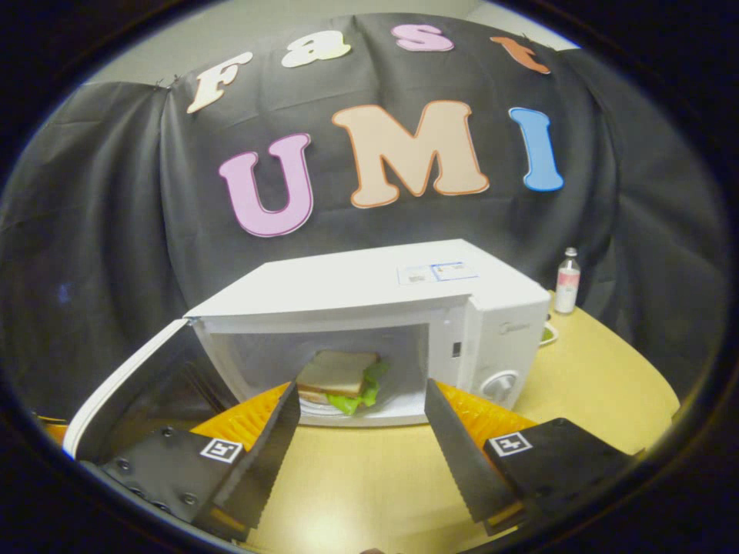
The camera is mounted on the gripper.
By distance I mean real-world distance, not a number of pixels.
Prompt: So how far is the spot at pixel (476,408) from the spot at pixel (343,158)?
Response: 63.7 centimetres

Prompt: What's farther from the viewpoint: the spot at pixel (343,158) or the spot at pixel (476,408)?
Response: the spot at pixel (343,158)

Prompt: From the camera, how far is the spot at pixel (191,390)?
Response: 21.3 centimetres

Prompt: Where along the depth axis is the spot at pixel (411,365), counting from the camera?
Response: 41.3 centimetres

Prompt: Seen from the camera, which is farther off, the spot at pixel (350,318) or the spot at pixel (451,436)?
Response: the spot at pixel (350,318)

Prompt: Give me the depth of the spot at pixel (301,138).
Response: 54.2 centimetres

